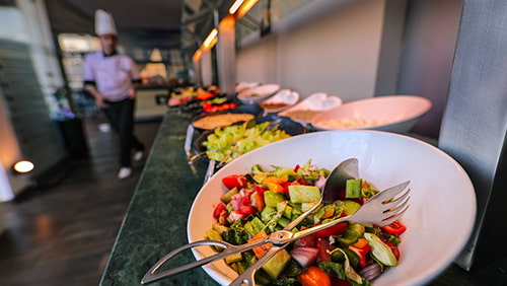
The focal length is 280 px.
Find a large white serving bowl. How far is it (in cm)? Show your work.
Location: (377, 113)
Opposite edges: (311, 120), (430, 108)
Size in the image = sqrt((430 - 311)^2 + (120 - 108)^2) = 120 px
Actual size ≈ 32.2 cm
Depth = focal length * actual size / size in the image = 280 * 32.2 / 120 = 75.1 cm
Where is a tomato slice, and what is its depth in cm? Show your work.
Location: (332, 230)
Opposite edges: (315, 236), (347, 224)
Size in the image = sqrt((347 - 315)^2 + (236 - 224)^2) = 34 px
Actual size ≈ 3.8 cm
Depth = focal length * actual size / size in the image = 280 * 3.8 / 34 = 31.3 cm
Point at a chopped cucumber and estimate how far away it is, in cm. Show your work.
Location: (380, 249)
Opposite edges: (365, 232), (394, 265)
Size in the image = sqrt((394 - 365)^2 + (265 - 232)^2) = 44 px
Actual size ≈ 4.4 cm
Depth = focal length * actual size / size in the image = 280 * 4.4 / 44 = 28.0 cm
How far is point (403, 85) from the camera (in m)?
1.12
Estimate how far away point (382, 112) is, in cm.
78.9
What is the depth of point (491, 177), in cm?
31.7
